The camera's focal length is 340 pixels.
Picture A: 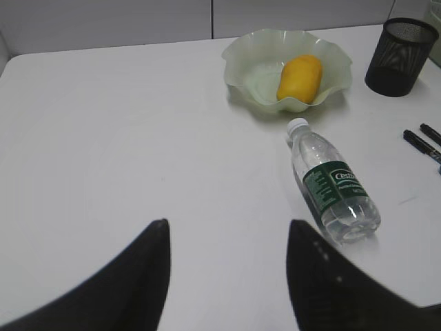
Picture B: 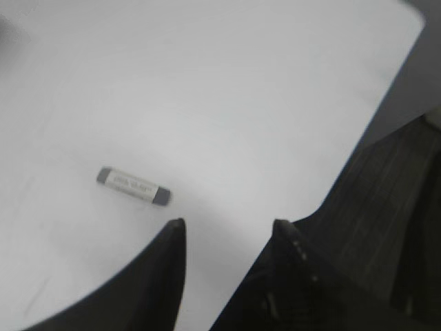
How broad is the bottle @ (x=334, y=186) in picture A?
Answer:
About 0.068 meters across.
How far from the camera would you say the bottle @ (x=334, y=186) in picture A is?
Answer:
Around 0.381 meters.
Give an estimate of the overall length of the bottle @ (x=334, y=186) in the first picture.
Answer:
That's around 0.175 meters.
